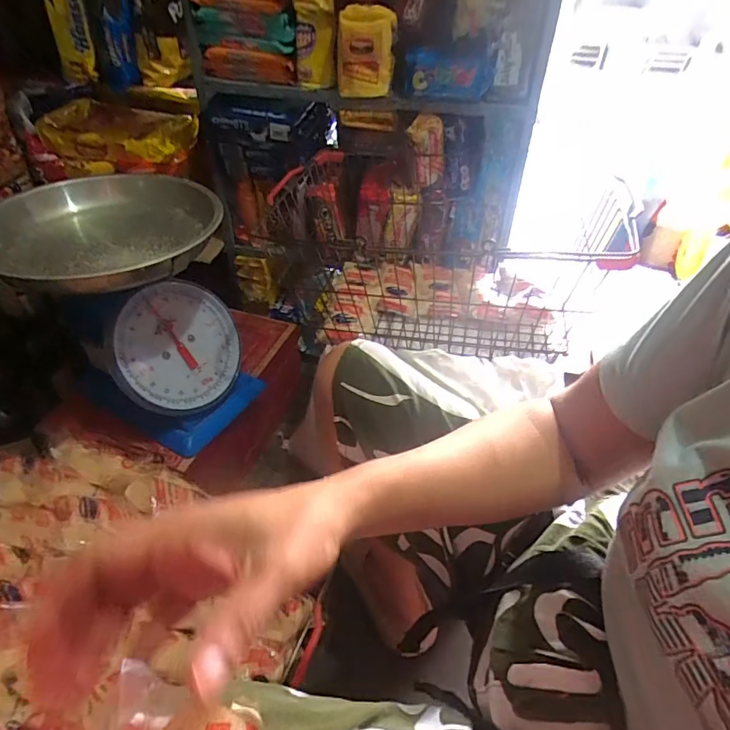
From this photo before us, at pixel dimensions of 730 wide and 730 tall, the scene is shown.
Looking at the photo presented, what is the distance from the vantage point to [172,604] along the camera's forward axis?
0.24 metres

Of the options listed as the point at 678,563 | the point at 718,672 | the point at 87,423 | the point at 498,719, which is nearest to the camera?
the point at 718,672

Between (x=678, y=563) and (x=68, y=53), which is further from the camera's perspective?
(x=68, y=53)

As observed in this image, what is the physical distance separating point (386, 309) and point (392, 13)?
17.15 inches

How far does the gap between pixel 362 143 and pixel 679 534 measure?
973 mm

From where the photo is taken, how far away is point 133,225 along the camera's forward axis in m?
0.75

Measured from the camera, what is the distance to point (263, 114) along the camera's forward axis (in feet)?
2.60

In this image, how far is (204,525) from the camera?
0.692 feet

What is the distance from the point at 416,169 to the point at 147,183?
45.2 cm

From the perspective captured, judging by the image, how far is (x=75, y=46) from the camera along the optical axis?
2.252 feet

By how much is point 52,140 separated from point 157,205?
0.872 feet

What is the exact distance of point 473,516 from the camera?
30.9cm

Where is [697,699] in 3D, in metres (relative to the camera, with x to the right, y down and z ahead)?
(0.125, 0.125, 0.181)

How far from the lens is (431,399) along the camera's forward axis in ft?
1.55

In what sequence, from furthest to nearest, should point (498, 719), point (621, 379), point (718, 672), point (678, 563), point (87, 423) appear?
point (87, 423) > point (498, 719) > point (621, 379) > point (678, 563) > point (718, 672)

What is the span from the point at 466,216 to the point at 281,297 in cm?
45.1

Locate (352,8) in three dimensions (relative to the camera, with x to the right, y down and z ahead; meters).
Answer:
(-0.018, -0.507, 0.653)

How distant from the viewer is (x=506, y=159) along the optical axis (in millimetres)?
800

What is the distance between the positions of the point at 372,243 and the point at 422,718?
30.45 inches

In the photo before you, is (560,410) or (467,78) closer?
(560,410)

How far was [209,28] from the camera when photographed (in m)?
0.71

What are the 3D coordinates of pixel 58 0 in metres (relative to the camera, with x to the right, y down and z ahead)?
(-0.429, -0.510, 0.642)

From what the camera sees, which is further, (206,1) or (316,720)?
(206,1)
